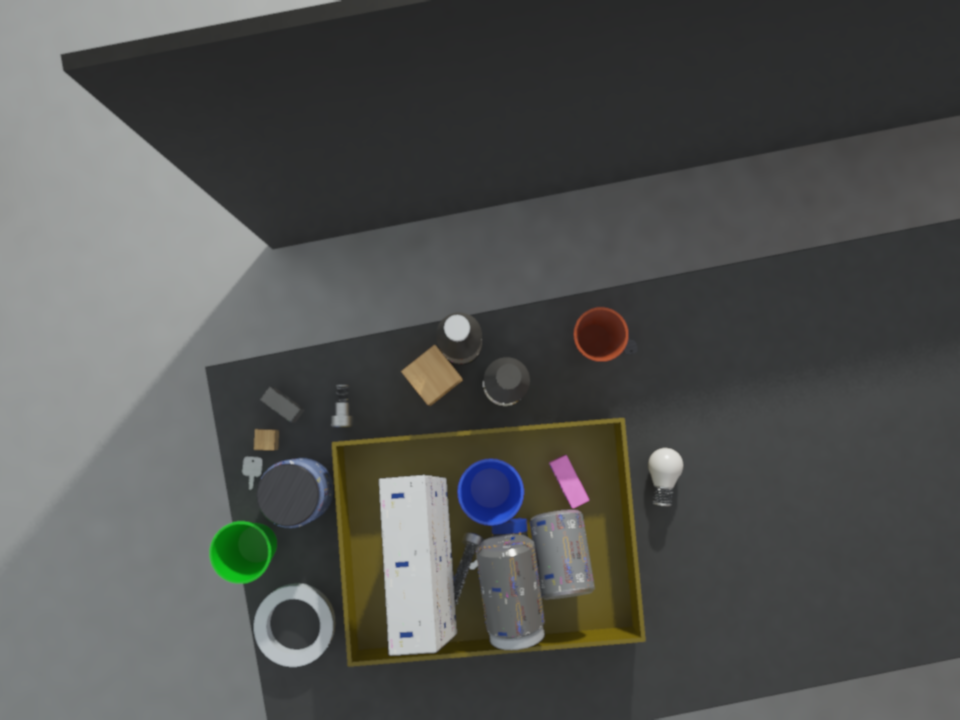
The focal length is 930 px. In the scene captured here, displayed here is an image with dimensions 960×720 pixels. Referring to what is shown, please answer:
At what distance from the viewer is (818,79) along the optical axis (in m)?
1.65

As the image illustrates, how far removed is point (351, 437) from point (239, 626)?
92.1 centimetres

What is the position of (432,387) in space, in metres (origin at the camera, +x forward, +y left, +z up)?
(1.290, 0.066, -0.038)

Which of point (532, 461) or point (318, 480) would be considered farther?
point (532, 461)

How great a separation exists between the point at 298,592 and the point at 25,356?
1.15 metres

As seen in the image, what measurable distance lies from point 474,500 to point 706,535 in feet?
1.10

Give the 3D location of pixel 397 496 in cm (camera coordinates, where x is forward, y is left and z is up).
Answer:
(113.3, 10.0, -16.6)

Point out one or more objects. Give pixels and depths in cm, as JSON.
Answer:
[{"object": "cube", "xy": [266, 439], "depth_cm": 131.7}]

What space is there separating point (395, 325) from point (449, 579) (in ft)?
3.12

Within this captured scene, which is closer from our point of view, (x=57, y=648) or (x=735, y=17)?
(x=735, y=17)

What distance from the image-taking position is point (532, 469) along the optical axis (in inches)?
52.67

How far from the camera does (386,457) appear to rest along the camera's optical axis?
4.395 feet

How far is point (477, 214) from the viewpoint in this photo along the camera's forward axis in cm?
212.0

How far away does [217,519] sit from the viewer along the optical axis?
2071mm

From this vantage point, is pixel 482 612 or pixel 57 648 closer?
pixel 482 612

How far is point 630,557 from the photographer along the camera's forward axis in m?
1.29

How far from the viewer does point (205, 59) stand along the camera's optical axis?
109.9 centimetres

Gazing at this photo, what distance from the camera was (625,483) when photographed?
1.28 m
